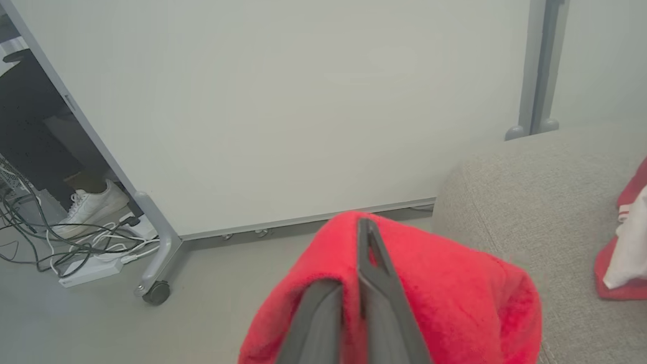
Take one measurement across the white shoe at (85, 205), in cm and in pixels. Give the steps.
Actual size ~ 14.2 cm
Opposite edges: (76, 190), (95, 221)
Apparent size = sqrt((95 - 76)**2 + (221 - 190)**2) = 36 px
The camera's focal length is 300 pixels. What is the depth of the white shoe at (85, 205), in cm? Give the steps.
Distance = focal length * actual size / apparent size = 300 * 14.2 / 36 = 118.3 cm
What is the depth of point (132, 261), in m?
0.987
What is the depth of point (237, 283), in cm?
81.4
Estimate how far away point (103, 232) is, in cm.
112.8
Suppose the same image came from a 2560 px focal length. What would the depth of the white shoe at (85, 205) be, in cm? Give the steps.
Distance = focal length * actual size / apparent size = 2560 * 14.2 / 36 = 1009.8 cm
